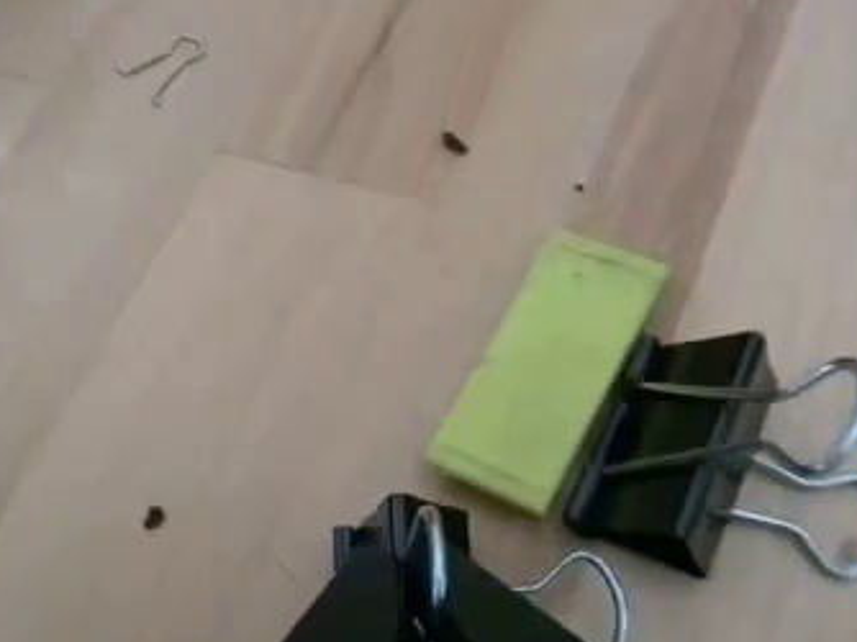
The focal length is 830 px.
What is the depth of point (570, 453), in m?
0.125
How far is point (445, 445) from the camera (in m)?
0.133
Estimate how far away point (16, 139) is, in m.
0.181
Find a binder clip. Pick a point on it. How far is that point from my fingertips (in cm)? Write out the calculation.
Where the fingertips would meet: pixel (400, 581), depth ≈ 10.9 cm
Binder clip: pixel (678, 445), depth ≈ 12.0 cm
Ahead = object depth − fingertip depth = 12.0 − 10.9 = 1.1 cm
Right of the fingertips ≈ 4.1 cm
Down from the fingertips ≈ -1.8 cm
Total distance = √(ahead² + right² + down²) = √(1.1² + 4.1² + (-1.8)²) = 4.6 cm
